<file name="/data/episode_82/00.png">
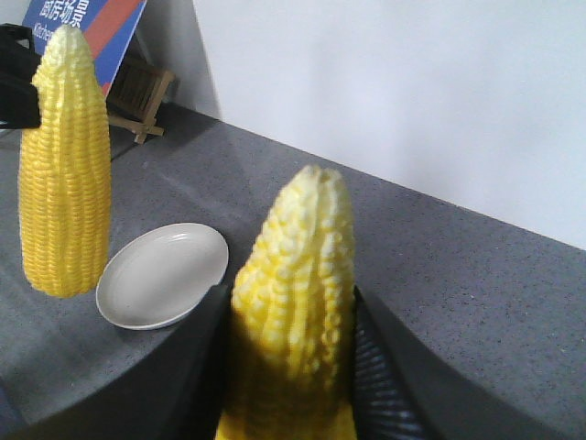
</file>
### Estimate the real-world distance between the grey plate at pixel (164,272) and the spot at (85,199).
Somewhere around 0.432 metres.

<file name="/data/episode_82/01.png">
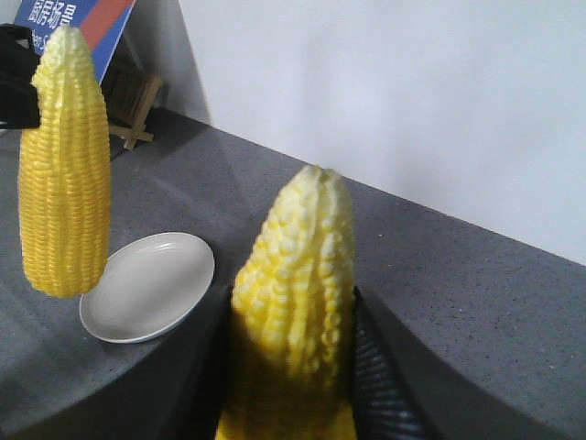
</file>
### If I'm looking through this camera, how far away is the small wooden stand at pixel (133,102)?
1.057 metres from the camera.

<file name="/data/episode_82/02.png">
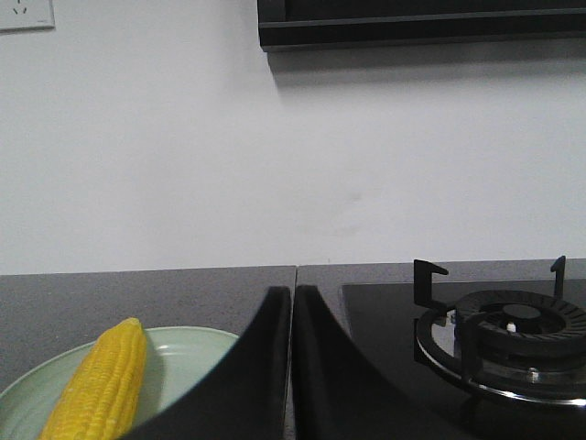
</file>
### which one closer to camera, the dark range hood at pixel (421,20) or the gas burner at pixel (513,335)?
The gas burner sits closer.

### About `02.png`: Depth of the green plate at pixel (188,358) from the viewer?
Around 0.394 metres.

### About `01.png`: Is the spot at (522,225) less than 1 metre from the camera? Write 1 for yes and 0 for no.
1

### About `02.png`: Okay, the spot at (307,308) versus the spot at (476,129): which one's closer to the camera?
The spot at (307,308), it seems.

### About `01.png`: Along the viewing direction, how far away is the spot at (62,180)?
Depth: 0.264 metres.

